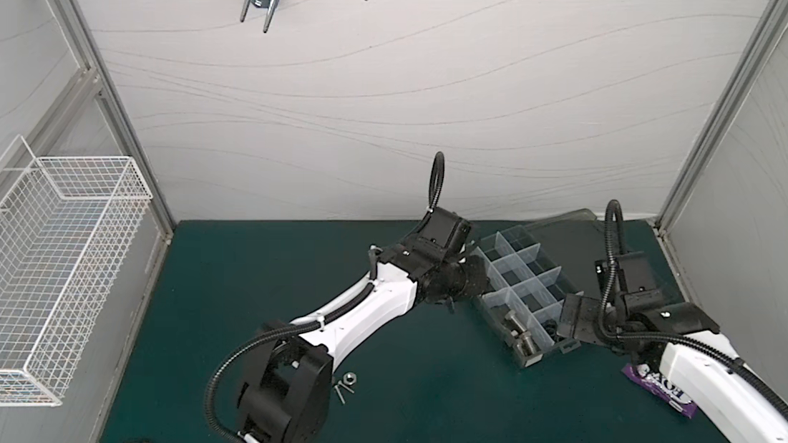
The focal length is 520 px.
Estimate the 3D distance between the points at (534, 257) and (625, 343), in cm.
56.6
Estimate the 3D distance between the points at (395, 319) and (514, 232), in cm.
59.4
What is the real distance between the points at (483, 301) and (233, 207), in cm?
63.2
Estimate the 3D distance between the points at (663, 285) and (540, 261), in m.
0.264
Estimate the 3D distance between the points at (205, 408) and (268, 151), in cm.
73.1
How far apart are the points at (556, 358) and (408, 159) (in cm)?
52.0
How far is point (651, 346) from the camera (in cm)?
59.1
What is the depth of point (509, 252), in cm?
113.6
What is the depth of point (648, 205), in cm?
125.6
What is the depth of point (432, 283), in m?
0.696
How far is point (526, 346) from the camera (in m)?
1.019
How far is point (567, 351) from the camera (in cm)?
98.1
